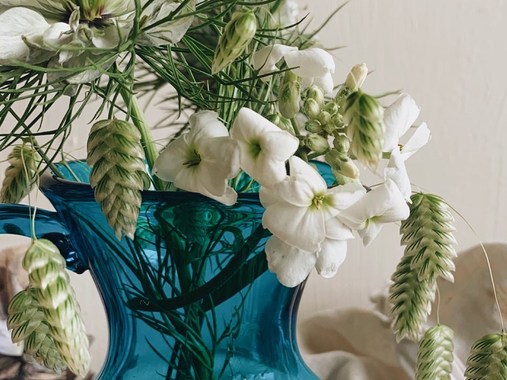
[request] What's the depth of the jug rim in this frame? Give it in millimetres.
[reply] 252 mm
